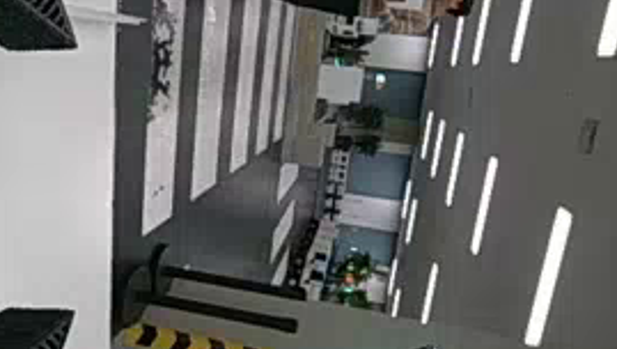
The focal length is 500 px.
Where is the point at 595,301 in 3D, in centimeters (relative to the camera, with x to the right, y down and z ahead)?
(185.2, 83.4, 344.6)

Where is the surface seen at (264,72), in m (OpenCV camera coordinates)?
(-0.455, -1.033, 5.026)

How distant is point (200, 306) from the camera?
2.454 meters

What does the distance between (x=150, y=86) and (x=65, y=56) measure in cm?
201.1

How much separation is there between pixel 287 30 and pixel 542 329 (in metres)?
4.029

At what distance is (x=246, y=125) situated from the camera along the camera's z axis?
4556 millimetres

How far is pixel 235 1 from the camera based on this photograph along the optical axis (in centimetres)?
361.9

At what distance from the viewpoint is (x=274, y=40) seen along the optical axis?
522.1cm

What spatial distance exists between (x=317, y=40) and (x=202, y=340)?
5.931m

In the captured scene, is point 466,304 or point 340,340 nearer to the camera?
point 340,340

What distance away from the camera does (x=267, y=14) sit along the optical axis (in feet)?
15.524

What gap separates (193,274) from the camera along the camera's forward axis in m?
2.911

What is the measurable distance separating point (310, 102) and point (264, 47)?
116.17 inches

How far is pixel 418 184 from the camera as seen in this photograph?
11.260m

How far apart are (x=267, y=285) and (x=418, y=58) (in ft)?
30.523

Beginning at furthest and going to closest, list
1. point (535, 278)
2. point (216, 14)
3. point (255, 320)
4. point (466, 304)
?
point (466, 304), point (535, 278), point (216, 14), point (255, 320)

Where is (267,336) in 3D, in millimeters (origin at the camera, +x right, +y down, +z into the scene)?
(-235, 896, 2735)

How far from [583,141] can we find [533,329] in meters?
1.583

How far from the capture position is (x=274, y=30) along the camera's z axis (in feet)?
16.922

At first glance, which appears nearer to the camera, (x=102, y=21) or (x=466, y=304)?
(x=102, y=21)

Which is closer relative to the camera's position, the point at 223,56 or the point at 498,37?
the point at 223,56

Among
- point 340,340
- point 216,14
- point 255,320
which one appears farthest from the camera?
point 216,14

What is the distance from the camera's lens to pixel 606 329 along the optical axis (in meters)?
3.248
